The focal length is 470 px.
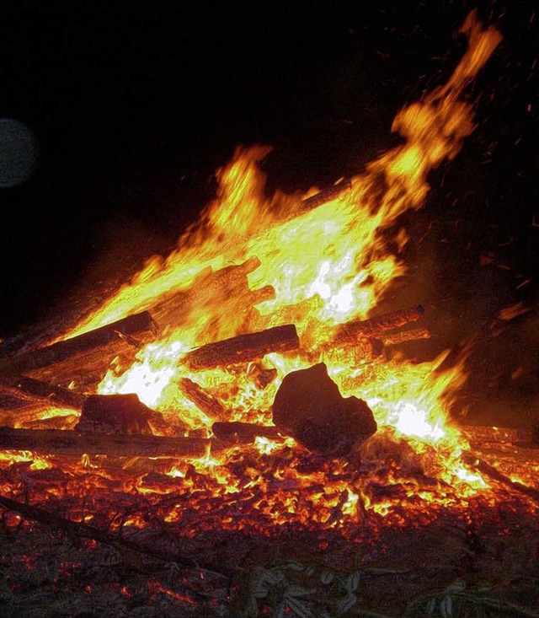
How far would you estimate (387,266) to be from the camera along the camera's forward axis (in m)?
6.82

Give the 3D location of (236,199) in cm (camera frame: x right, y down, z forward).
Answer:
(-47, -154, 659)

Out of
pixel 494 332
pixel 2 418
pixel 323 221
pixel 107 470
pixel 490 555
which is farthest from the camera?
pixel 494 332

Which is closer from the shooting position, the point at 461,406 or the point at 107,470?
the point at 107,470

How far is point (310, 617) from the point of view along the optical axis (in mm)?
2482

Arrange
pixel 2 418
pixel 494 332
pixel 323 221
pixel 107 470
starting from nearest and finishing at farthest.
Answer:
pixel 107 470 < pixel 2 418 < pixel 323 221 < pixel 494 332

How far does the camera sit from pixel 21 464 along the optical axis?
13.3ft

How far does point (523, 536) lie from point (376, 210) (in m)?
4.28

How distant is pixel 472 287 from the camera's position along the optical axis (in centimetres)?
757

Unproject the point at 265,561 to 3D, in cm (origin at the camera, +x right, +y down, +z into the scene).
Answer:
(-2, 160, 297)

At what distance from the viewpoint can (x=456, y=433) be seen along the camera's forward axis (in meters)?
5.13

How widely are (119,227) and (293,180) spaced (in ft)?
10.1

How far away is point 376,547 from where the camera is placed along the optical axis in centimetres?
317

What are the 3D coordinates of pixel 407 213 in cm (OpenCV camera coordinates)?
(227, -157, 773)

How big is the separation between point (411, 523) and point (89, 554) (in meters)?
2.24

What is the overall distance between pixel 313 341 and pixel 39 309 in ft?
15.7

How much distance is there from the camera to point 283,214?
5758 mm

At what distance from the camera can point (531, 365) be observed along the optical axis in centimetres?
712

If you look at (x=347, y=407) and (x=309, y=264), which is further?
(x=309, y=264)

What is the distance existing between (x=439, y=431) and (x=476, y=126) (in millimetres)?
5495

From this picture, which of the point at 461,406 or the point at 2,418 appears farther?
the point at 461,406

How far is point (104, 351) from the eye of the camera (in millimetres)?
4941

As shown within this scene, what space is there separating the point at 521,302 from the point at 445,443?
3.85 metres
